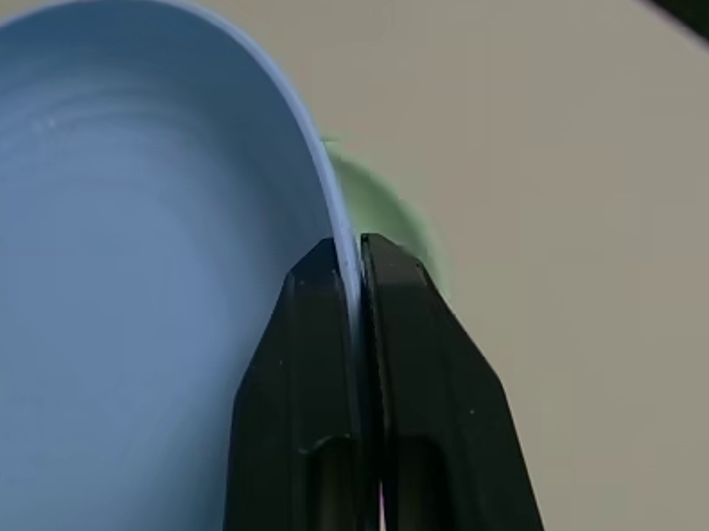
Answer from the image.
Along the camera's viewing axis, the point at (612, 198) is 10.5 inches out.
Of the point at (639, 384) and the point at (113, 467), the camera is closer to the point at (113, 467).
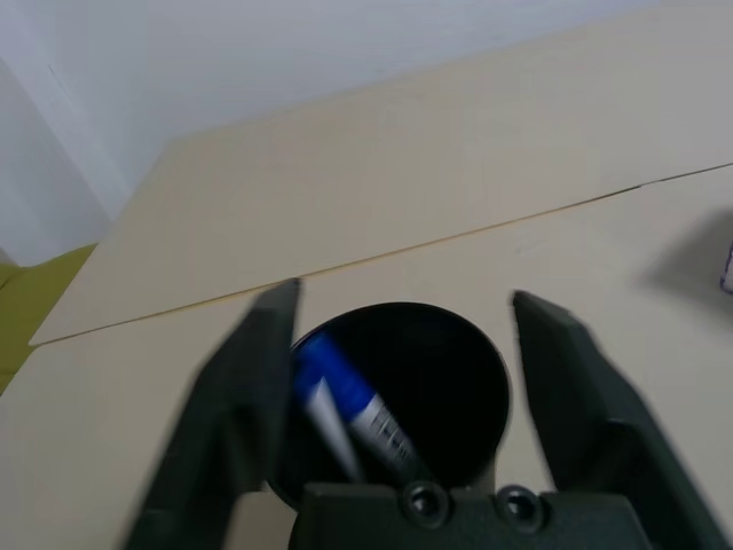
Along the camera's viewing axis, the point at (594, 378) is 3.5 inches out.
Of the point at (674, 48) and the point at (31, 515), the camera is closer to the point at (31, 515).
